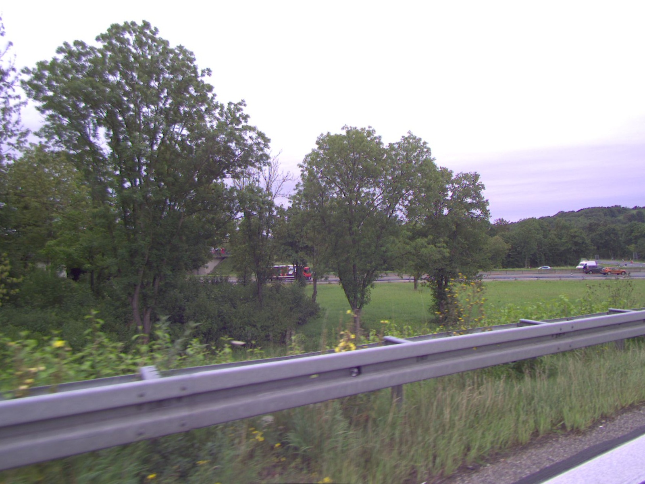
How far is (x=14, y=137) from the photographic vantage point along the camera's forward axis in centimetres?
1648

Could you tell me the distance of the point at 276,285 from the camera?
40.0 meters

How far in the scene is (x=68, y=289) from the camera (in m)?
28.5

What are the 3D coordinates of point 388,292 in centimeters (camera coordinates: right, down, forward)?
(970, 716, 5911)

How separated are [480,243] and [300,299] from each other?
17.2 metres

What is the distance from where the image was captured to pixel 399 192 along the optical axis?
1233 inches

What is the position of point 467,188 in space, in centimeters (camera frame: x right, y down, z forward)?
(1274, -449, 3536)

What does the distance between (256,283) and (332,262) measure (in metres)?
7.95

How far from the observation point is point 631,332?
16.8ft

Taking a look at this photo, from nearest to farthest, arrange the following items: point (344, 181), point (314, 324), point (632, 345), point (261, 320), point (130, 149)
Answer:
point (632, 345) → point (130, 149) → point (261, 320) → point (344, 181) → point (314, 324)

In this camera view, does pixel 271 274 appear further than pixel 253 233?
Yes

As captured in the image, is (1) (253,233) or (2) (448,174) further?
(2) (448,174)

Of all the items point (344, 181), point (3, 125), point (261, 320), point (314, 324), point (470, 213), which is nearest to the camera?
point (3, 125)

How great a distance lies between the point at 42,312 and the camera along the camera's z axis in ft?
78.6

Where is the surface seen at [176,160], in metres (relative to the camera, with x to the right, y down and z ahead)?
(-8.17, -4.40, 22.05)

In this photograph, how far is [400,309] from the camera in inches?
1661

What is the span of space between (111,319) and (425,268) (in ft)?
79.7

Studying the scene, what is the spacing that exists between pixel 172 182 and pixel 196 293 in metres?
11.5

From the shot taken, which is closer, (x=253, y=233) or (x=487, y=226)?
(x=253, y=233)

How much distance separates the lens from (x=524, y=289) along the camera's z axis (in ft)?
188

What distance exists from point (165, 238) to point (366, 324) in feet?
52.8

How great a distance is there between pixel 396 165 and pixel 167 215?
1583 centimetres

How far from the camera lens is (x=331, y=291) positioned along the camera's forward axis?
199 feet
